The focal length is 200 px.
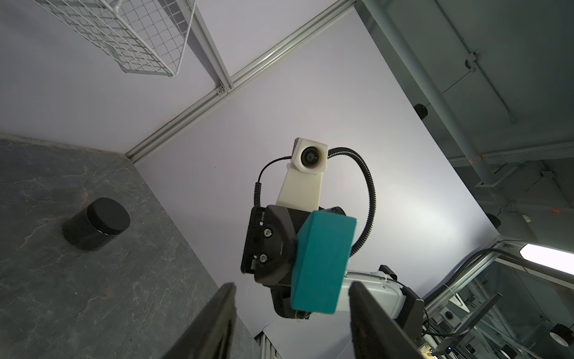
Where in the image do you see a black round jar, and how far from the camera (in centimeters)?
[96, 225], 34.5 centimeters

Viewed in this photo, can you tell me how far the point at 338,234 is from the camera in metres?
0.11

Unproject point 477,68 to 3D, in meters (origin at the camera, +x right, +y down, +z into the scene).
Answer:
(1.686, -0.922, 1.791)

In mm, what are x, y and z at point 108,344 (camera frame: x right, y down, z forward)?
(-263, 227, 306)

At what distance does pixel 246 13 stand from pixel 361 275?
0.61 m

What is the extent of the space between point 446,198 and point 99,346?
973mm

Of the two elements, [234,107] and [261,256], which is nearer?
[261,256]

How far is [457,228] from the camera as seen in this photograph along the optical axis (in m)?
0.75

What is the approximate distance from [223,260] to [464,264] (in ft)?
2.84

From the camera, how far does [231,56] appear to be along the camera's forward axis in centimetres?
60.8

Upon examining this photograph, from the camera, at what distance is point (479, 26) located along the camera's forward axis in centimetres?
164.8

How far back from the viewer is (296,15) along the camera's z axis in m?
0.66

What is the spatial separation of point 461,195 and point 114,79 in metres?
1.08

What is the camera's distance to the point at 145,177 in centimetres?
67.6

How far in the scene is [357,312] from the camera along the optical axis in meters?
0.09

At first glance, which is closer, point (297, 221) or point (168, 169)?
point (297, 221)

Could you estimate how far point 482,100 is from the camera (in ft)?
6.18

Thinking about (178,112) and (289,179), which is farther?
(178,112)
